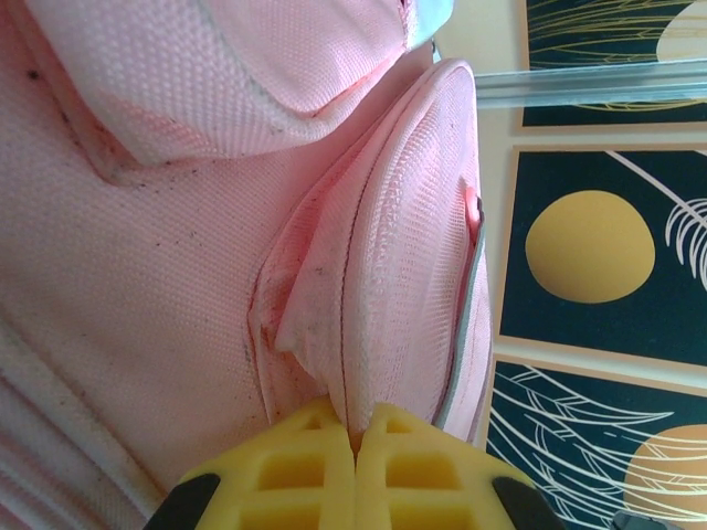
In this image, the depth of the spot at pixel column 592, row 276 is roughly 67.5 cm.
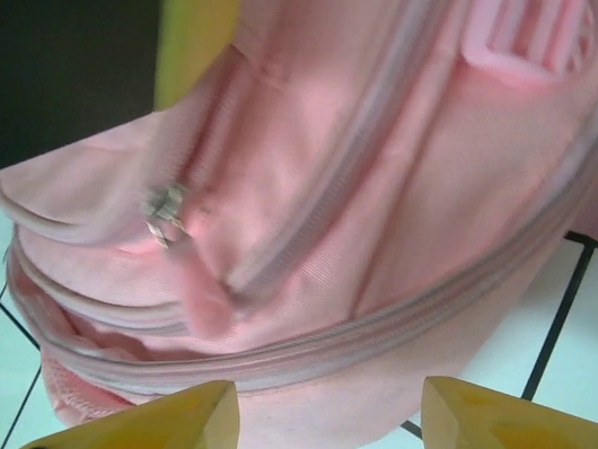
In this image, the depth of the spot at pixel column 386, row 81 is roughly 12.5 cm.
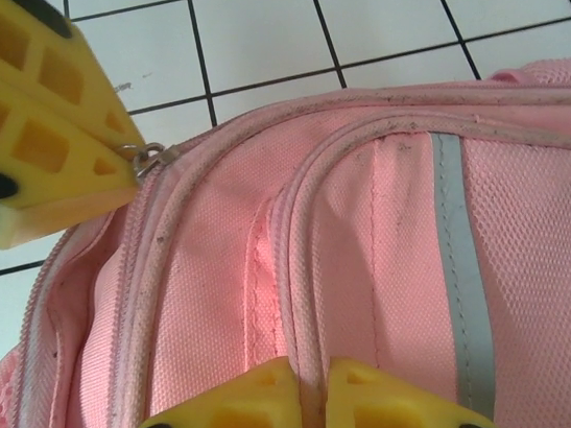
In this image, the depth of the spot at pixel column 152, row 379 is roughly 9.3 cm.
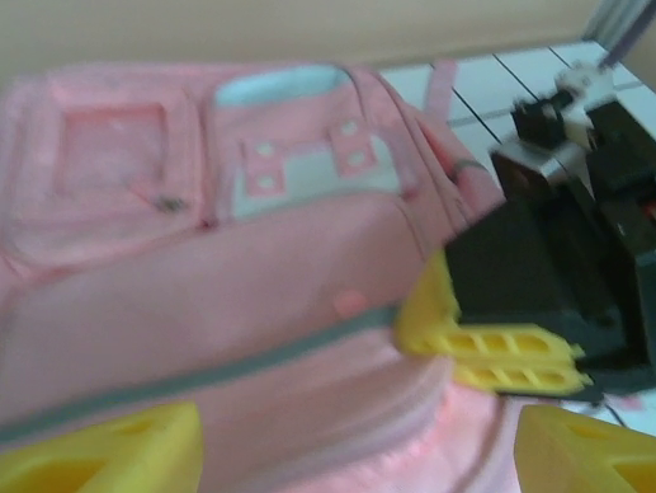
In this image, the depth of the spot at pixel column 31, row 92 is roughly 33.5 cm.
